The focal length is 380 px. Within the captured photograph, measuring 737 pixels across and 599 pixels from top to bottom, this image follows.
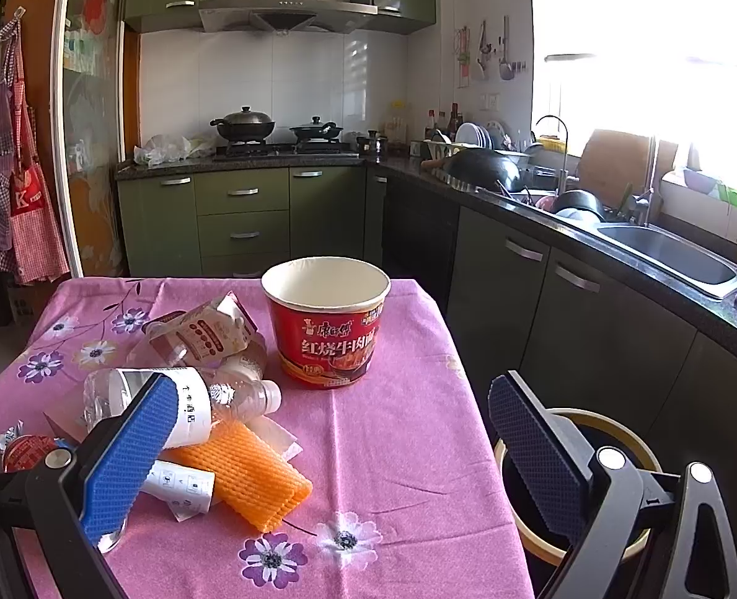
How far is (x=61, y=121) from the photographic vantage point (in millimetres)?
870

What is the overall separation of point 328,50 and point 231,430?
7.736ft

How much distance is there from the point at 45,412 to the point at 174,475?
0.14m

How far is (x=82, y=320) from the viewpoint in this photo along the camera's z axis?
46.7 cm

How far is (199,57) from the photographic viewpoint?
5.765 ft

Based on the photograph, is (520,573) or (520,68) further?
(520,68)

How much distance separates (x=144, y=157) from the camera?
1.64 metres

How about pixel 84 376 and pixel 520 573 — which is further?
pixel 84 376

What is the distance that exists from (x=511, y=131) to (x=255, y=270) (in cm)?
144.0

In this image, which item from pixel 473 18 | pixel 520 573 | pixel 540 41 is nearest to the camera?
pixel 520 573

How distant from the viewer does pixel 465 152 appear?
121.6 cm

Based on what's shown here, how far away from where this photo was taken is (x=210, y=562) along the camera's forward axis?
0.21 m

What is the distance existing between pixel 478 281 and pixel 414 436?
0.81 m

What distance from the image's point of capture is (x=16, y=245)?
91.5cm

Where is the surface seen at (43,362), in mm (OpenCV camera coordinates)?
(-423, 94, 365)

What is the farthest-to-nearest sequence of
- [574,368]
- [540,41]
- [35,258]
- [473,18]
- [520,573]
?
[473,18]
[540,41]
[35,258]
[574,368]
[520,573]

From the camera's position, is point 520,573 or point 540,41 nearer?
point 520,573

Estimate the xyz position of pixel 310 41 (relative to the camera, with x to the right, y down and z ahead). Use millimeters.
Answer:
(-316, -1565, 1930)

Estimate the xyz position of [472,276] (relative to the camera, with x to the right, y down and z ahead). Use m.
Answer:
(0.312, -0.066, 1.114)

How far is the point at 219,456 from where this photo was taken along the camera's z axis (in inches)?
10.73

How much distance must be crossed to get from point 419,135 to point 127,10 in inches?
72.94

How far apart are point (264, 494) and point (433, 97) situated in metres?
2.24

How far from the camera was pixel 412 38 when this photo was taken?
2.04 meters
